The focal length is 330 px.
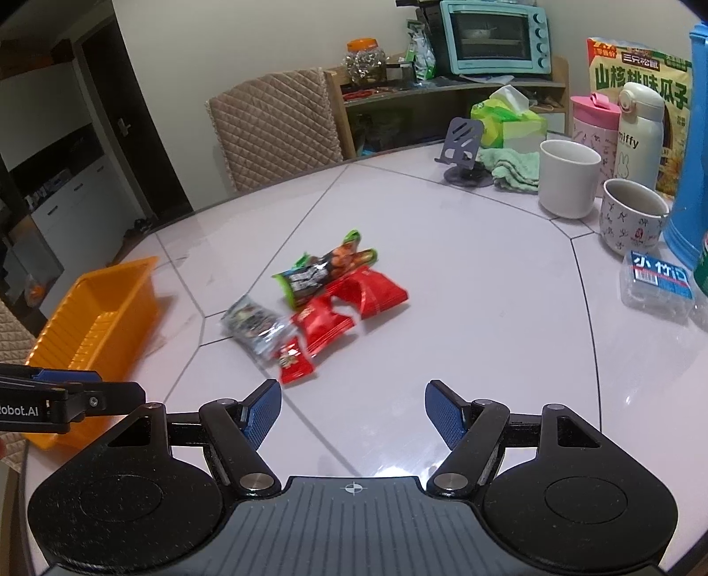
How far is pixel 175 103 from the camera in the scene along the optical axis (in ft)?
3.46

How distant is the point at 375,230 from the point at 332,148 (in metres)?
0.84

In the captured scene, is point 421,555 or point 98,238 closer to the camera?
point 421,555

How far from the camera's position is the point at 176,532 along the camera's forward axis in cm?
3.9

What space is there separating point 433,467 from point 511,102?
22.33 inches

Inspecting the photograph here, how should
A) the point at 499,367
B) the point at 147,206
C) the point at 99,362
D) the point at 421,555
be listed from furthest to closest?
the point at 147,206
the point at 99,362
the point at 499,367
the point at 421,555

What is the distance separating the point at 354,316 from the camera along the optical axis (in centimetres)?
31.9

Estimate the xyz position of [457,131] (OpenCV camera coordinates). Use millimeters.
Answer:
(155, -262, 430)

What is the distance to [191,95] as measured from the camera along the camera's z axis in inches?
41.38

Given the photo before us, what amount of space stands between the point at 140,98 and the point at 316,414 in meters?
3.24

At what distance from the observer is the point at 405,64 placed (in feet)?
2.75

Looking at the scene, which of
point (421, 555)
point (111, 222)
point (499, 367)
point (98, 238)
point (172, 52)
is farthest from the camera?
point (111, 222)

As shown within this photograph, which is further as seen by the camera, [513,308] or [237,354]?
[237,354]

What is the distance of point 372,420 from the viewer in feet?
0.78

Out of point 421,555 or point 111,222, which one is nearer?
point 421,555

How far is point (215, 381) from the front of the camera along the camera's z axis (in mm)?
295

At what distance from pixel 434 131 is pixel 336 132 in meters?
0.51

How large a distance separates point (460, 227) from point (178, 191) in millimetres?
3106

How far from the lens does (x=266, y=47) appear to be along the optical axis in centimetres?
97.6

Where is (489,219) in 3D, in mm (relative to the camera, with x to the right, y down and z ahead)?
(172, -109, 385)

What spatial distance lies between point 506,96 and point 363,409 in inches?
21.77

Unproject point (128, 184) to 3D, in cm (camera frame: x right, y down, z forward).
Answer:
(-216.9, -116.1, 246.8)

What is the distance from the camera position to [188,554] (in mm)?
35
